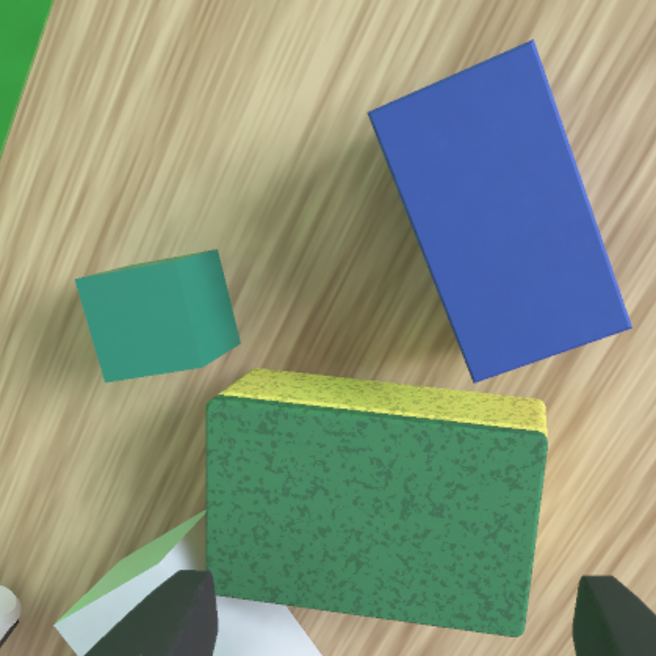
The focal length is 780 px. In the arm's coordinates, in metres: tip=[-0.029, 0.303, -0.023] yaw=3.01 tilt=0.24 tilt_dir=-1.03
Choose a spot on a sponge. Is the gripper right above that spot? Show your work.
Sponge: at (374, 498)
Spot straight below the gripper: (434, 477)
Offset right in the image: about -0.015 m
Offset up in the image: about -0.007 m
Image right, in the arm's axes = (cos(yaw), sin(yaw)) = (cos(3.01), sin(3.01)) = (-0.991, 0.131)
Image up, in the arm's axes = (-sin(yaw), cos(yaw)) = (-0.131, -0.991)
Move = offset right * image right + offset up * image up = -0.015 * (-0.991, 0.131) + (-0.007) * (-0.131, -0.991) = (0.016, 0.005) m
New position = tip + move = (-0.029, 0.303) + (0.016, 0.005) = (-0.013, 0.308) m
Length of the move = sqrt(0.016^2 + 0.005^2) = 0.017 m
Lined up (within 0.02 m)? 0.017 < 0.02, so yes
